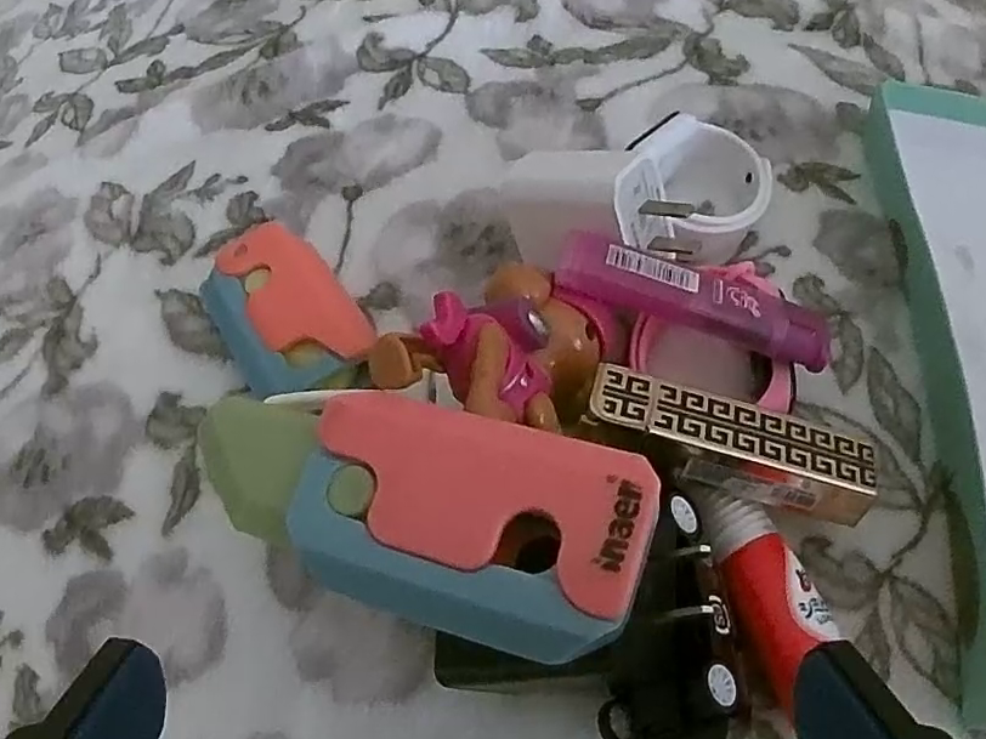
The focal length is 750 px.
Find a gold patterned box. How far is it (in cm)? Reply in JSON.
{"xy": [751, 450], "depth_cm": 17.7}
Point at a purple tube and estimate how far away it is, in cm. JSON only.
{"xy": [717, 303], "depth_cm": 19.4}
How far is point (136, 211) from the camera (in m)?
0.285
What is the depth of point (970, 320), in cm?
21.7
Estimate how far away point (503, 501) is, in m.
0.136
